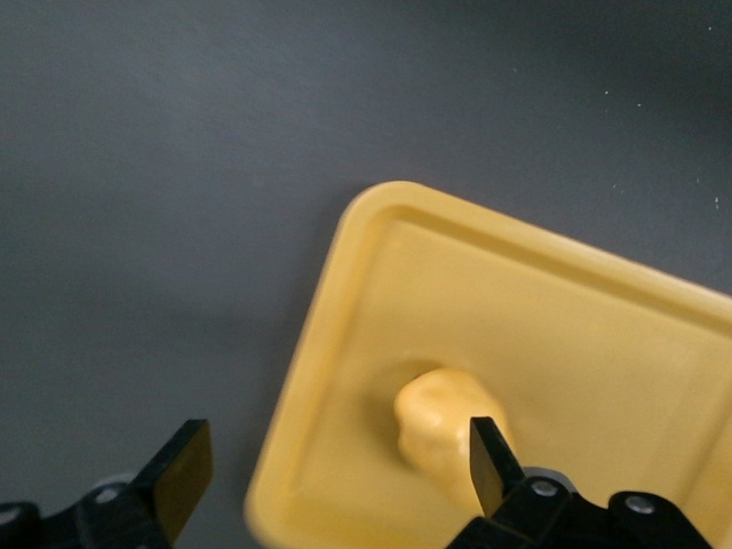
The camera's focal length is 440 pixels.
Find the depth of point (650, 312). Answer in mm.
approx. 300 millimetres

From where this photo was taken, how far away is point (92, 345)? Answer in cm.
approx. 31.0 centimetres

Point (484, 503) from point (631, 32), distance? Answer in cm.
approx. 29.8 centimetres

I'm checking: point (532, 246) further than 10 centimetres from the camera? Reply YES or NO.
YES

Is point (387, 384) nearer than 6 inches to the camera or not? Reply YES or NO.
NO

